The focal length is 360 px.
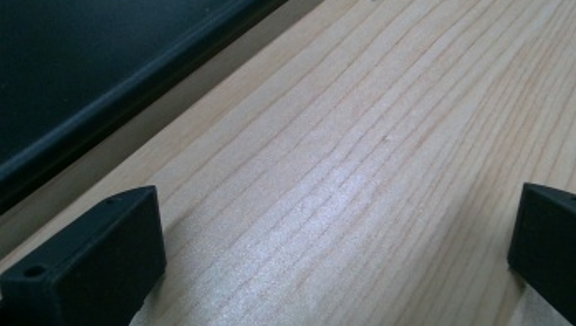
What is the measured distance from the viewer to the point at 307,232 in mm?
109

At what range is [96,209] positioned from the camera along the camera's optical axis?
3.01 inches

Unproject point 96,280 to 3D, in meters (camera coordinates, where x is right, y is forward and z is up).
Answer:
(-0.033, 0.062, -0.020)

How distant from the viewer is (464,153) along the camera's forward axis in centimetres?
12.1

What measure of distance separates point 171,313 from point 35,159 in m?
0.071

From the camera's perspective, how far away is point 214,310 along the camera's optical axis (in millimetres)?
99

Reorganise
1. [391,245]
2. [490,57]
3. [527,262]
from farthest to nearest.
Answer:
[490,57], [391,245], [527,262]

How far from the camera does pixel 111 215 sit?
7.1 centimetres

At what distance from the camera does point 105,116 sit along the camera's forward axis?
0.416 ft

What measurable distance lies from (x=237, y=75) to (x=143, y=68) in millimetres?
35

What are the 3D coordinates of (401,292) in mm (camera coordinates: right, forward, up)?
(32, 100, -37)

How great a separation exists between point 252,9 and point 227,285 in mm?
108

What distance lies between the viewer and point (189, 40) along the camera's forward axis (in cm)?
14.0

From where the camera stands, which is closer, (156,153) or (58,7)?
(156,153)

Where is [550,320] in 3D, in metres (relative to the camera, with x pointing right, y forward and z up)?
(0.063, 0.082, -0.038)

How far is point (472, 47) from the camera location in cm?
14.4

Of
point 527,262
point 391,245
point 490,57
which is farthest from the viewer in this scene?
point 490,57

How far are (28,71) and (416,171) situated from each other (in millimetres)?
146

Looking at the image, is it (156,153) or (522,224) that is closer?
(522,224)

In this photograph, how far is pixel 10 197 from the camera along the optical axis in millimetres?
113

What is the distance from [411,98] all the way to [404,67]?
0.050 ft

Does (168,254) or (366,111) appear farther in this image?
(366,111)

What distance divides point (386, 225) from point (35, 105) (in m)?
0.128
